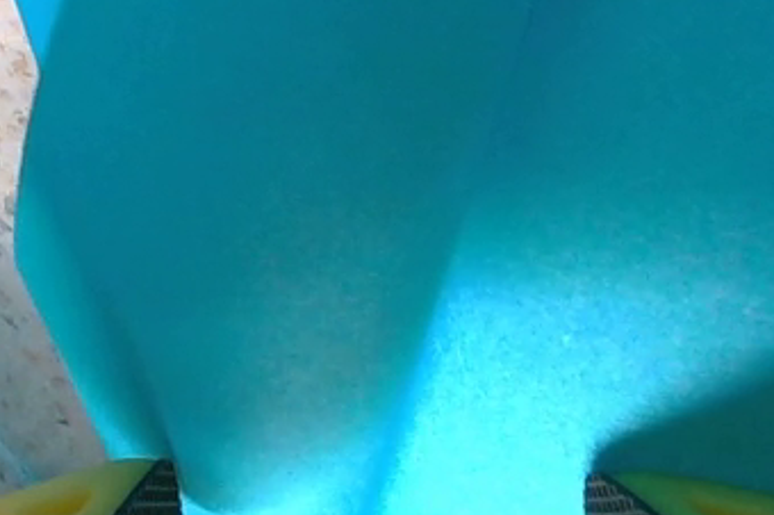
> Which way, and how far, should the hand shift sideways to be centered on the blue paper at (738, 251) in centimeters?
Probably 2.7 cm right.
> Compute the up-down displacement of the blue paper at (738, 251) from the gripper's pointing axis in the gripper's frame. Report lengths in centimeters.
Go 3.6 cm up.
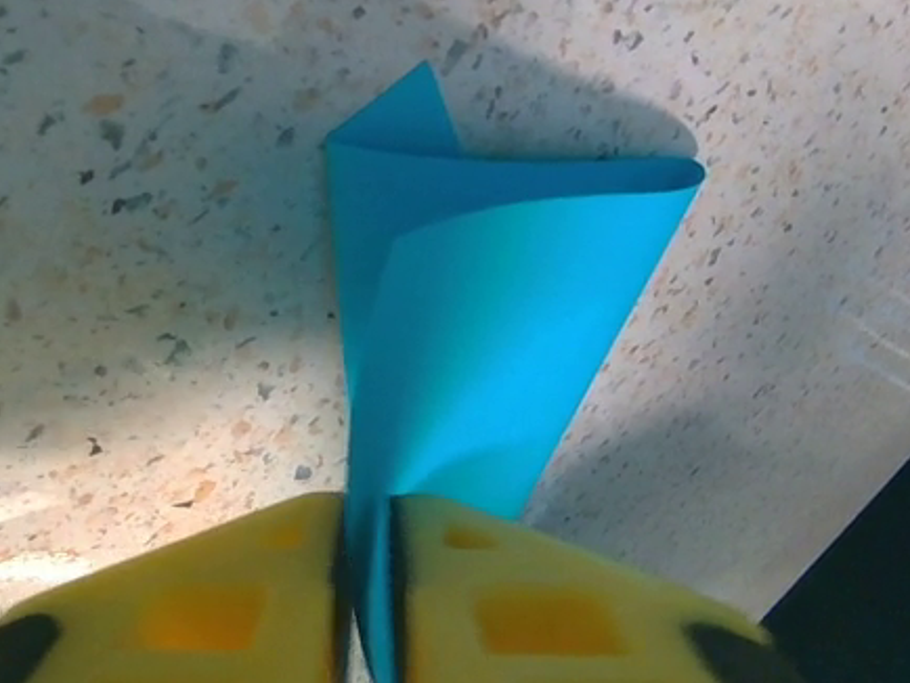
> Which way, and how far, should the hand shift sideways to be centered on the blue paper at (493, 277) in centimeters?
Probably 1.7 cm right.
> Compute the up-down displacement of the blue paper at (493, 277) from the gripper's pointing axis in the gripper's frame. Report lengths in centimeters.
Go 1.3 cm up.
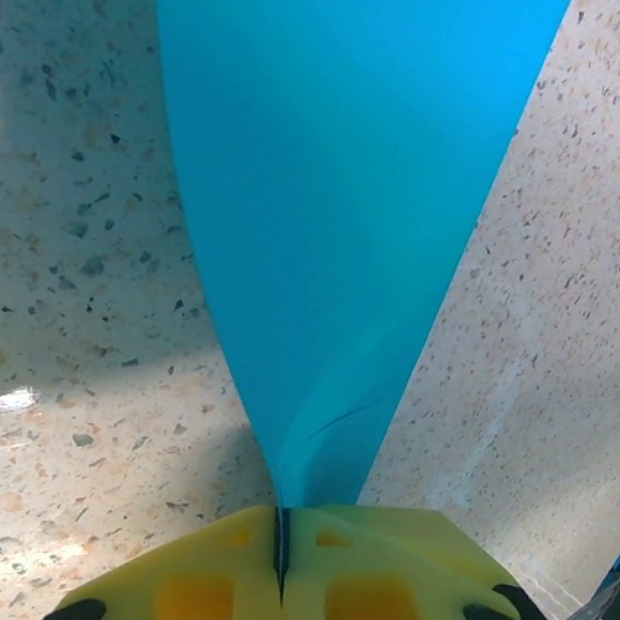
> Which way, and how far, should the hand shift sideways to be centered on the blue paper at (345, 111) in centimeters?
Probably 1.1 cm right.
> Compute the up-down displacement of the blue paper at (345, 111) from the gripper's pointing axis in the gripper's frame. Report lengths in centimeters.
Go 6.1 cm up.
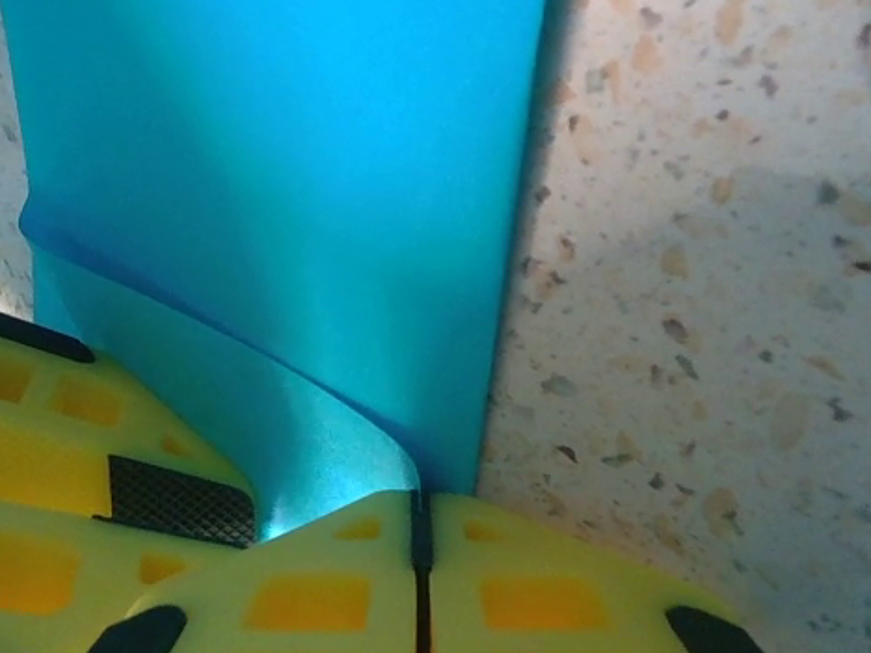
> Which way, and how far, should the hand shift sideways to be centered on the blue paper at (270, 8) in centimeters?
Probably 1.7 cm left.
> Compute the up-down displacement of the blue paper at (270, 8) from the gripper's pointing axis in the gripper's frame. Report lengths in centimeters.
Go 6.1 cm up.
